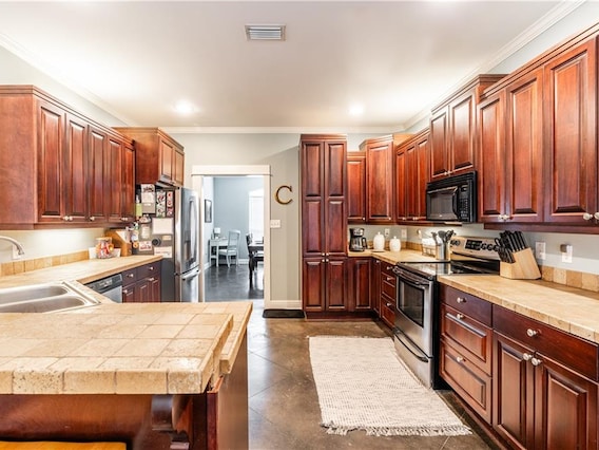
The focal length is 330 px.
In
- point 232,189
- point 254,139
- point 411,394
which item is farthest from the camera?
point 232,189

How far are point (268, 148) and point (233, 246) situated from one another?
16.3 feet

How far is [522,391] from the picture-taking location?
1688mm

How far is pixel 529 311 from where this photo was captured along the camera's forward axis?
1614 mm

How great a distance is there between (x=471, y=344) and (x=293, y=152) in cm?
349

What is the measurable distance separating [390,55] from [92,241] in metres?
3.60

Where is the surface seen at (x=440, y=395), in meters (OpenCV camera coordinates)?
(1.07, 1.30, 2.54)

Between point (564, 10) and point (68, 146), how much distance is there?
3768 millimetres

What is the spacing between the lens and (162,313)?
106cm

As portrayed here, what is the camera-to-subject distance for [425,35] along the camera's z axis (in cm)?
251

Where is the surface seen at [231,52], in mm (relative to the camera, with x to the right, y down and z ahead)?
(-567, -1427, 2673)

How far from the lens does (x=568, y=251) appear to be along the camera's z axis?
215cm

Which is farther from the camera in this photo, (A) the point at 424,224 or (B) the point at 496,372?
(A) the point at 424,224

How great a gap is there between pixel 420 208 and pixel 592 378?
8.44 feet

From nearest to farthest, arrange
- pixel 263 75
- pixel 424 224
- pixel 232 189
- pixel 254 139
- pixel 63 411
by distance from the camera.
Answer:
pixel 63 411 < pixel 263 75 < pixel 424 224 < pixel 254 139 < pixel 232 189

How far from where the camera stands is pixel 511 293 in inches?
75.8

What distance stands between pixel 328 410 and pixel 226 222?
7.88m

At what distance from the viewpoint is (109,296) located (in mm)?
2744

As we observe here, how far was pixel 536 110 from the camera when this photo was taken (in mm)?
1984

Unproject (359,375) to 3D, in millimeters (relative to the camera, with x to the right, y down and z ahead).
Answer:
(504, 1284, 2802)

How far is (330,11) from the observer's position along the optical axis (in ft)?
7.17

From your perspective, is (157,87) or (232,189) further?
(232,189)
